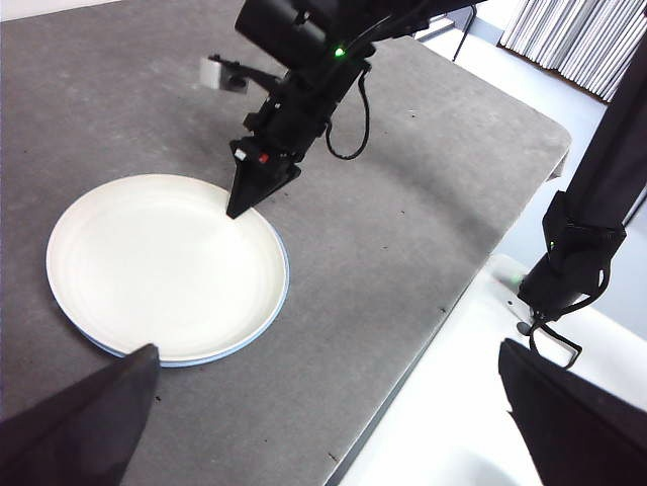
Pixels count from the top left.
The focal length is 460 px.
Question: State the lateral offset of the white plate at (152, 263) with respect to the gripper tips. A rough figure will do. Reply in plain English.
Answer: The lateral shift required before the jaws line up with the white plate is 7 inches left.

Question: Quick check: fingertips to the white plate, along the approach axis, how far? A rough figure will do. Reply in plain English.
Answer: Looking down the gripper's axis, the fingertips are behind the white plate by 13 inches.

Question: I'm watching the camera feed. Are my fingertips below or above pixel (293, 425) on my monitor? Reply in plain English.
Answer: The fingertips appear above pixel (293, 425) in the picture.

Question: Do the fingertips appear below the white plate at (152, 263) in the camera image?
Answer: Yes.

